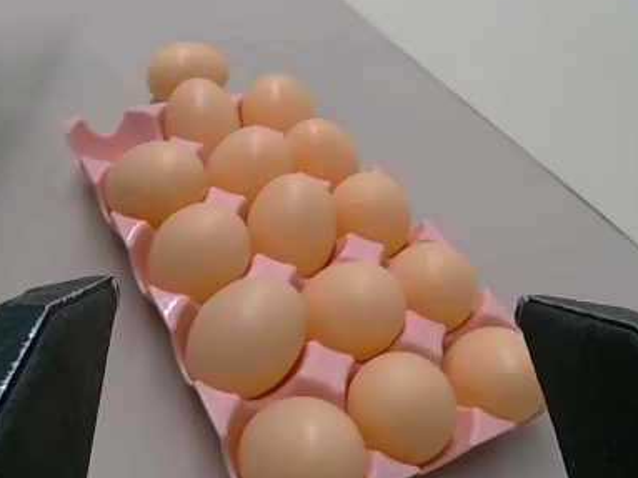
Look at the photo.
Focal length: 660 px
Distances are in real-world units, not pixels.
Q1. what is distance between the spot at pixel (505,370) and the spot at pixel (523,170)
A1. 21.7 centimeters

Q2. what is distance between the spot at pixel (190,70) and the spot at pixel (567,388)
A2. 33.2 centimeters

Q3. what is distance between the spot at pixel (210,430) and the spot at pixel (567,199)
A3. 27.6 centimeters

Q4. Depth reading at the spot at pixel (567,199)?
A4. 41.7 centimeters

Q5. Would you say the spot at pixel (190,70) sits under 20 centimeters away from the camera? (Y/N)
A5. N

Q6. From where this photo was taken, how far away is the spot at pixel (567,388)?
A6. 9.0 centimeters

Q7. Say the depth of the spot at pixel (523,170).
A7. 43.2 centimeters

